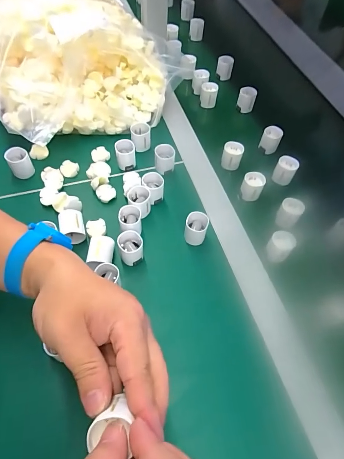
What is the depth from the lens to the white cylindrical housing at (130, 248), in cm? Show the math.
Edges: (130, 230), (130, 266)
True size parallel to the image plane ≈ 4.5 cm
Apparent size = 266 - 230 = 36 px
Focal length ≈ 310 px
Distance = focal length · true size / apparent size = 310 · 4.5 / 36 = 38.8 cm
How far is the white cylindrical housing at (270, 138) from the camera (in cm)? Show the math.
Edges: (277, 126), (264, 153)
True size parallel to the image plane ≈ 5.1 cm
Apparent size = √((277 - 264)² + (153 - 126)²) = 30 px
Distance = focal length · true size / apparent size = 310 · 5.1 / 30 = 52.7 cm
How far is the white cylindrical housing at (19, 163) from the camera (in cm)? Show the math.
Edges: (11, 147), (28, 178)
True size parallel to the image plane ≈ 5.1 cm
Apparent size = √((28 - 11)² + (178 - 147)²) = 35 px
Distance = focal length · true size / apparent size = 310 · 5.1 / 35 = 45.2 cm
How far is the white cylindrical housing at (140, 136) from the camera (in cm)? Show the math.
Edges: (140, 122), (140, 152)
True size parallel to the image plane ≈ 4.8 cm
Apparent size = 152 - 122 = 30 px
Distance = focal length · true size / apparent size = 310 · 4.8 / 30 = 49.6 cm
